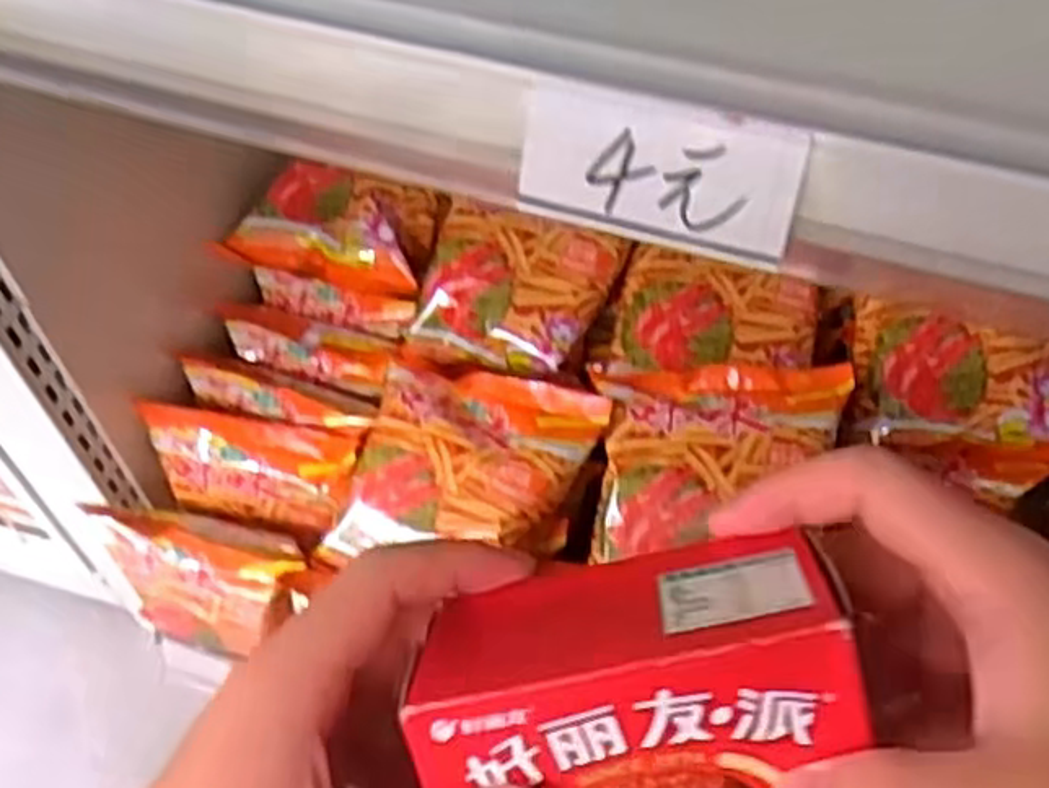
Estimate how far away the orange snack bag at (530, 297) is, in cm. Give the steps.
Edge pixels: (427, 267), (596, 315)
True span: about 11.1 cm
Span in the image = sqrt((596 - 427)^2 + (315 - 267)^2) = 176 px
Focal length: about 1080 px
Distance = focal length * true span / span in the image = 1080 * 11.1 / 176 = 68.1 cm
